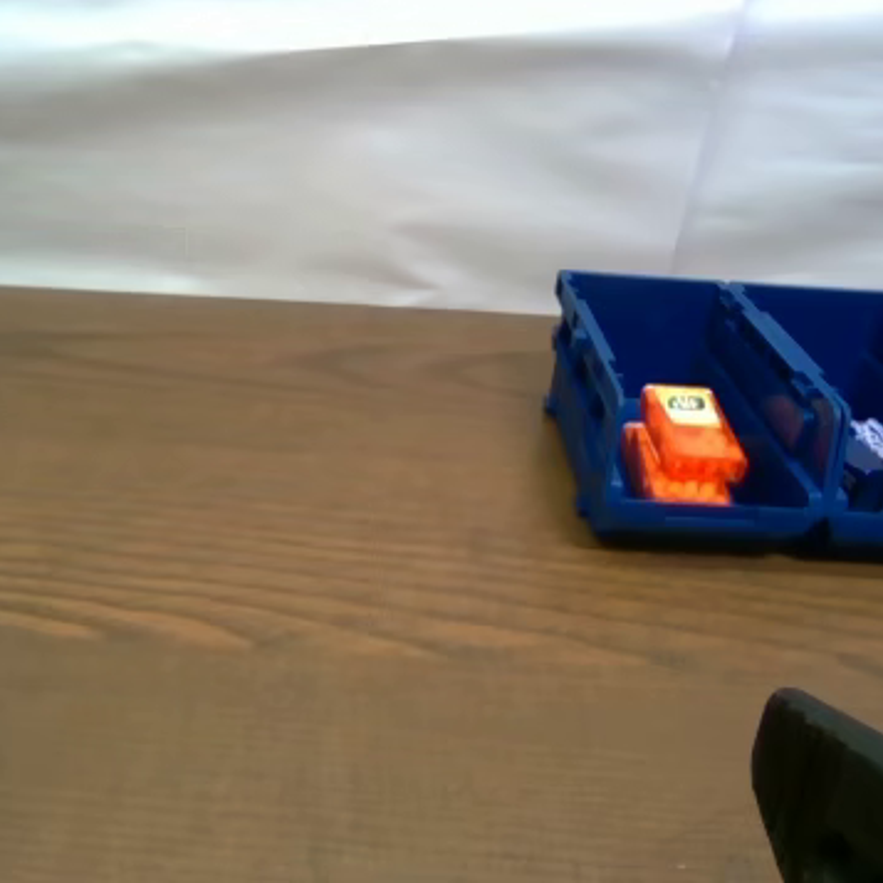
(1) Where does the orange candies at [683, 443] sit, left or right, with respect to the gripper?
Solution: Right
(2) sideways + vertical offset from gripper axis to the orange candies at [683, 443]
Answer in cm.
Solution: Right: 15.3 cm; down: 9.9 cm
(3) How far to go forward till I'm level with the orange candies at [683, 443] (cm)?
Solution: 28.1 cm
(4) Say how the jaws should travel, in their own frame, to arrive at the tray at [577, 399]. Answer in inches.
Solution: Right: 4.3 in; down: 3.7 in; forward: 12.6 in
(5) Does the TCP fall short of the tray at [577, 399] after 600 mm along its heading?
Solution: No
